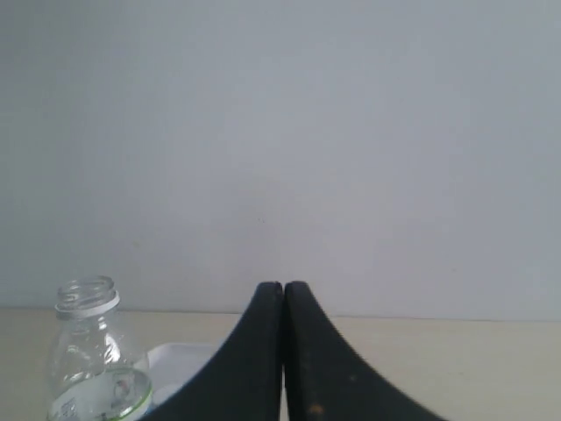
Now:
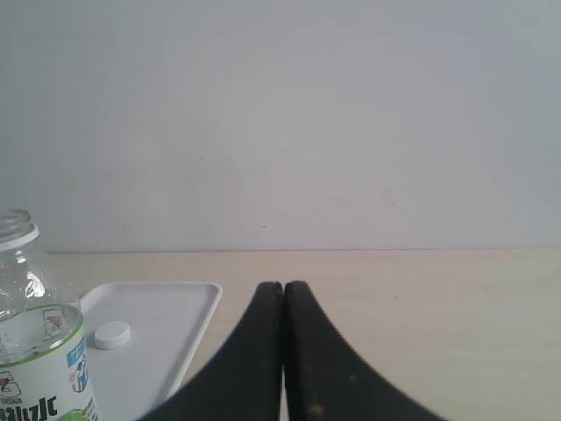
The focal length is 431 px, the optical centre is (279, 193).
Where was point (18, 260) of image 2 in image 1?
[100, 326]
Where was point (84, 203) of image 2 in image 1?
[149, 262]
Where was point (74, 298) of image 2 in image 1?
[145, 364]
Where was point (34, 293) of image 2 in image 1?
[112, 358]
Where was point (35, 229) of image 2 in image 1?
[116, 296]
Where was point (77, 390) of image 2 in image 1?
out of view
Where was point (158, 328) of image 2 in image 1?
hidden
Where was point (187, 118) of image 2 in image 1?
[249, 184]
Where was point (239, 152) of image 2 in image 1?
[298, 217]
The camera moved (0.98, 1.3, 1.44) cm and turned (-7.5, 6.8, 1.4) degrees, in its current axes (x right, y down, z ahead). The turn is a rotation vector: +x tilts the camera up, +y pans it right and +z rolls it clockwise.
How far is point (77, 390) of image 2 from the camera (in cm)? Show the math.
Match in image 1: out of view, so can't triangulate
Depth by eye ≈ 31.4 cm
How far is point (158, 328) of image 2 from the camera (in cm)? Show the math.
Match in image 1: hidden, so can't triangulate
Depth by eye ≈ 54.5 cm
